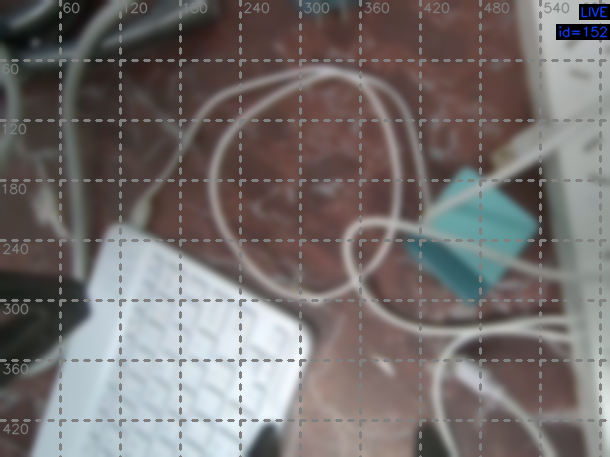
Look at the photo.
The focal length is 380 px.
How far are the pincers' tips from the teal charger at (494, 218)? ~10.9 cm
